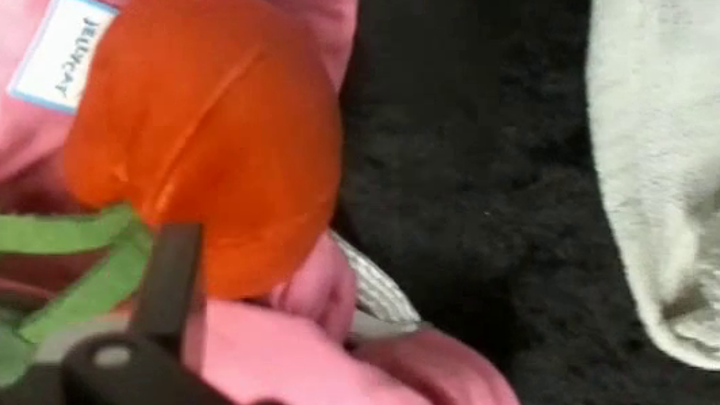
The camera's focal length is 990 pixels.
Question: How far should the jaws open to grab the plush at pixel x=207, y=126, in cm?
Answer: 7

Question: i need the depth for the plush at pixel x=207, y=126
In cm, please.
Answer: 23

